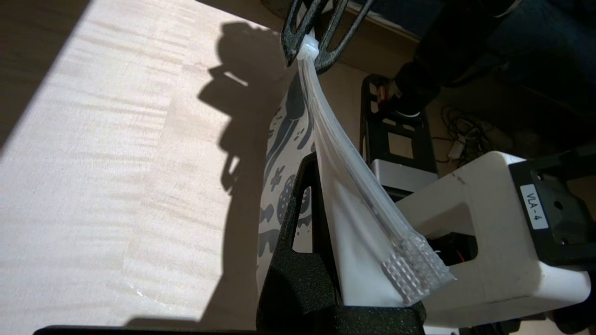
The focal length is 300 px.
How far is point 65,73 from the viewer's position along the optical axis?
224 millimetres

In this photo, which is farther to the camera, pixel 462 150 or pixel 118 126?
pixel 462 150

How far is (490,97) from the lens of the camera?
1609mm

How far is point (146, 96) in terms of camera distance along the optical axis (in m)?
0.24

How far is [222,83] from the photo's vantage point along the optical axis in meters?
0.28

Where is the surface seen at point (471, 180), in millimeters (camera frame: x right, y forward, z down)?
(187, 323, 6)

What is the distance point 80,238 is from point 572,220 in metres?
0.37

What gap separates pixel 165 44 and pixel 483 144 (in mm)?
1724

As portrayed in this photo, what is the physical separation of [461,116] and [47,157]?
5.981 feet

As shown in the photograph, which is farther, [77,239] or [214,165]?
[214,165]

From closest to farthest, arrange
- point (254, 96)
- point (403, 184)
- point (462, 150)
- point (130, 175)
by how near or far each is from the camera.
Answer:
point (130, 175), point (254, 96), point (403, 184), point (462, 150)

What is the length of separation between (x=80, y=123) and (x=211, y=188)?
10.0 cm

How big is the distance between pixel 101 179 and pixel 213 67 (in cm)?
13.9

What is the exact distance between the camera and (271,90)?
29.6cm

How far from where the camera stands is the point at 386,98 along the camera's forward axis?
1.914ft

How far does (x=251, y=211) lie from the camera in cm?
23.3

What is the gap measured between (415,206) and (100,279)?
1.165 feet

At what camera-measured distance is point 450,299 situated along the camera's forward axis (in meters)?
0.32

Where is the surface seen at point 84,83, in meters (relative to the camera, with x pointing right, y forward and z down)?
(-0.159, 0.226, -0.068)

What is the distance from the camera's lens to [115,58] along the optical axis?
245mm

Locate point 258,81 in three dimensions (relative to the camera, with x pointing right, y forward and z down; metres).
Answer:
(-0.037, 0.294, -0.090)

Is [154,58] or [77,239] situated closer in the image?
[77,239]

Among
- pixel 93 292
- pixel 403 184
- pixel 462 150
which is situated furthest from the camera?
pixel 462 150
